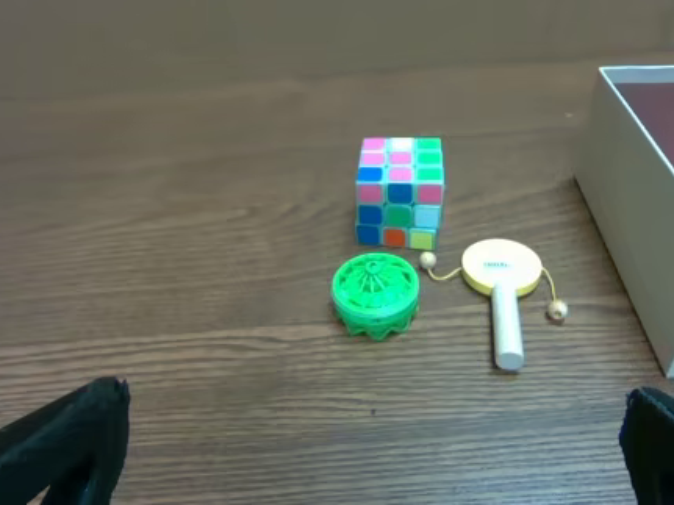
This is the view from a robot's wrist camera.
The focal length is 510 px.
1. If the jaws kept going straight ahead, would they pass within 5 cm of the round green ridged disc at (376, 294)? Write 1 for yes and 0 for no.
0
2. side-to-side offset of the multicoloured puzzle cube at (401, 189) from fingertips
Reply in plain English.
Approximately 1.4 cm right.
3. So if I just push forward from here, do I pass within 5 cm of the white handle at (504, 294)? Write 1 for yes and 0 for no.
0
4. What is the remaining forward travel for the fingers to reach the round green ridged disc at (376, 294)? Reply in plain English.
Looks like 17.8 cm.
